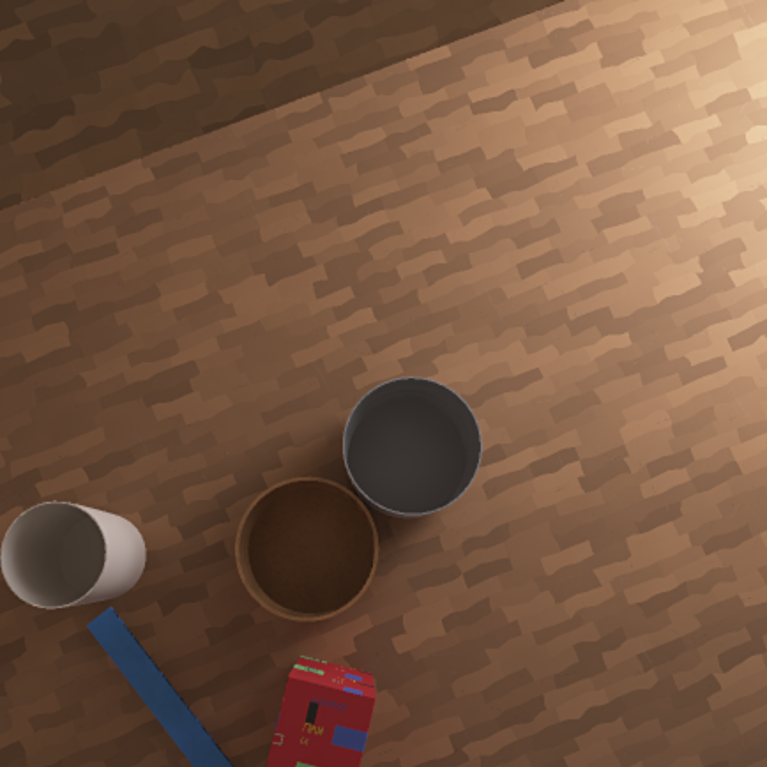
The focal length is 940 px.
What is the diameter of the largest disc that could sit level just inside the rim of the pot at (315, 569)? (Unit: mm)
Approximately 126 millimeters.

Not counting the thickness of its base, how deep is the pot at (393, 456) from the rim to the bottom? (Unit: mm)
Approximately 98 millimeters.

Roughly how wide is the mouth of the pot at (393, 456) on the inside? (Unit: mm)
Approximately 126 millimeters.

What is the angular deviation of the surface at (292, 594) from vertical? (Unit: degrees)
Approximately 90°.

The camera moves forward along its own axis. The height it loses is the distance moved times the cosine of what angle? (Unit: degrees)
Approximately 11°.

